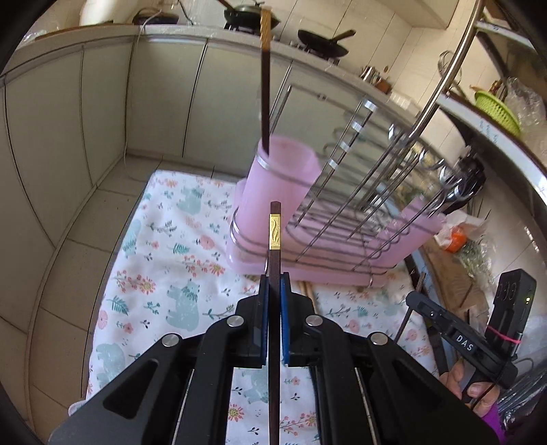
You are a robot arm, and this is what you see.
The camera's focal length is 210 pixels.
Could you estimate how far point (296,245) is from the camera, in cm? Estimated at 26.1 cm.
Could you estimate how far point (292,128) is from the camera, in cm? Estimated at 98.4 cm.
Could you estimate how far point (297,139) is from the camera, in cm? Estimated at 102.9 cm.
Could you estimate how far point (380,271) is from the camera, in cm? Estimated at 30.8 cm.
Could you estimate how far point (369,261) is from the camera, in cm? Estimated at 29.8 cm.
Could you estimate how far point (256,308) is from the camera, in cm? Estimated at 9.1 cm.
